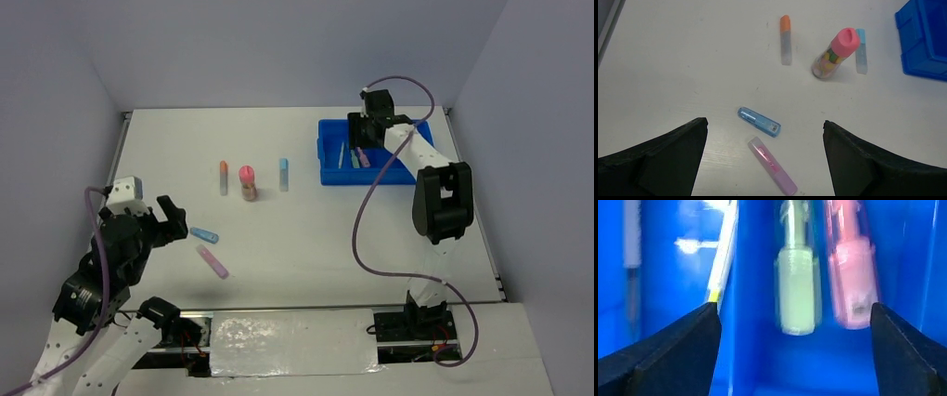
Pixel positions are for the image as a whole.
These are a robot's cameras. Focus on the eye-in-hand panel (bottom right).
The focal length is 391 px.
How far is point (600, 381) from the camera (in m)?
0.07
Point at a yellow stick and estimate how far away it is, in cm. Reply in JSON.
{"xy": [724, 250], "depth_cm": 22.7}
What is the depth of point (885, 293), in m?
0.23
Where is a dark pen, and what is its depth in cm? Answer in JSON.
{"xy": [632, 235], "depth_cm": 22.4}
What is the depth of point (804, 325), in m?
0.21
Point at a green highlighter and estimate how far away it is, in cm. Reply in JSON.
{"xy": [798, 280], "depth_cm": 21.0}
